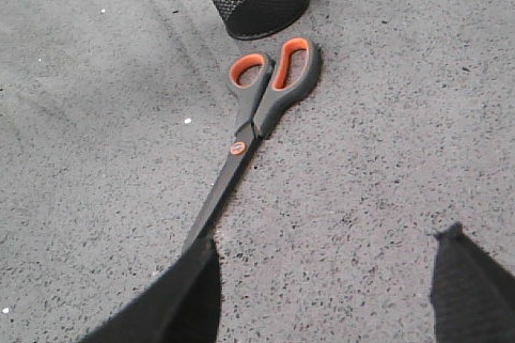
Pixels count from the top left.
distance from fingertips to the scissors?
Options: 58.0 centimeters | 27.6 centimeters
27.6 centimeters
